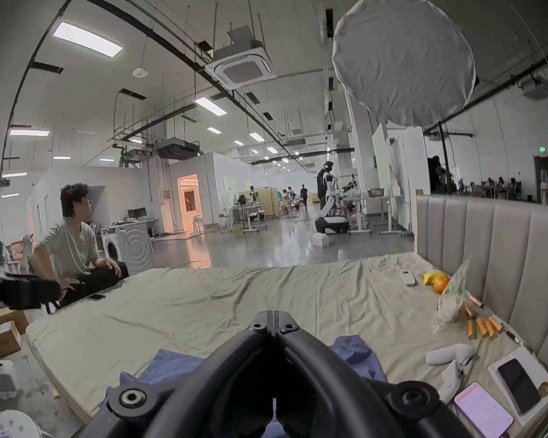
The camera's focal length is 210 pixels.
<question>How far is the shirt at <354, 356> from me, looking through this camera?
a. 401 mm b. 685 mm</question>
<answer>a</answer>
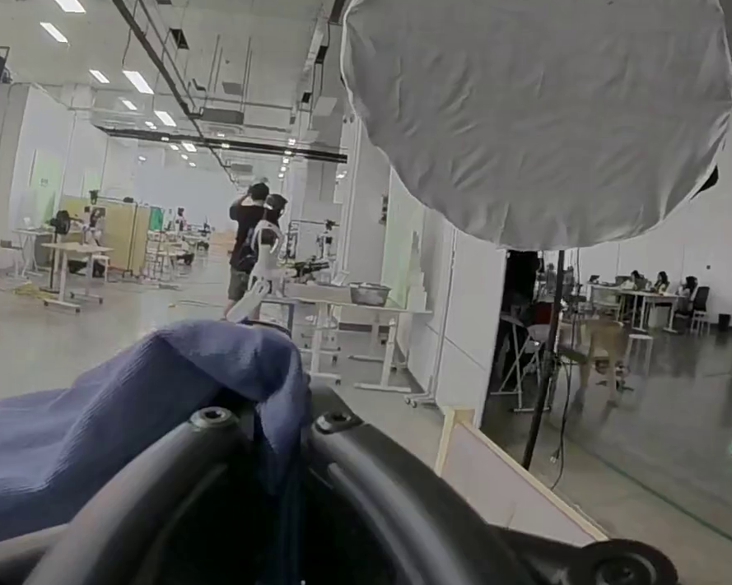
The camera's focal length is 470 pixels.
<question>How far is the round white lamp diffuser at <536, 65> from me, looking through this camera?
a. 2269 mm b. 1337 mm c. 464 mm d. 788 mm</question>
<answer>d</answer>
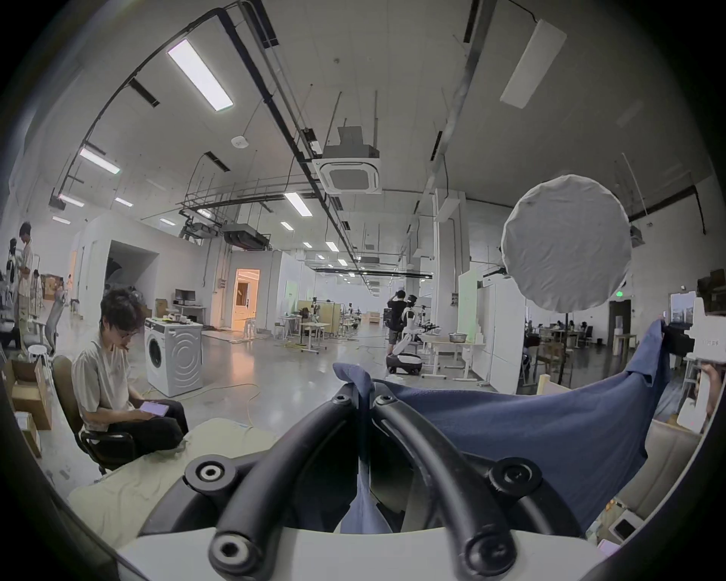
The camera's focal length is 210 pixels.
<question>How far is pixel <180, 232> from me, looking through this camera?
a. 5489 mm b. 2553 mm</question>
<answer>a</answer>
